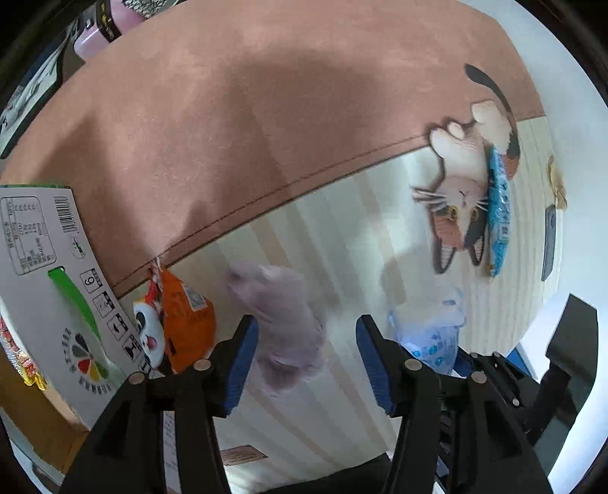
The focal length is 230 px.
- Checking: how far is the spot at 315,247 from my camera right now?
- It's 17.9 cm away.
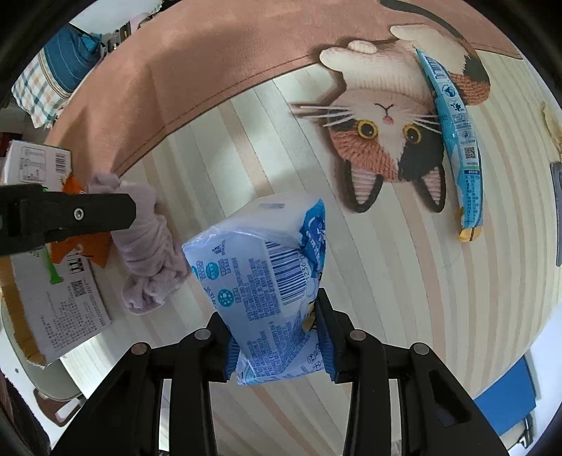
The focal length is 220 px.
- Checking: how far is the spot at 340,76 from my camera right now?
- It's 15.7 cm away.
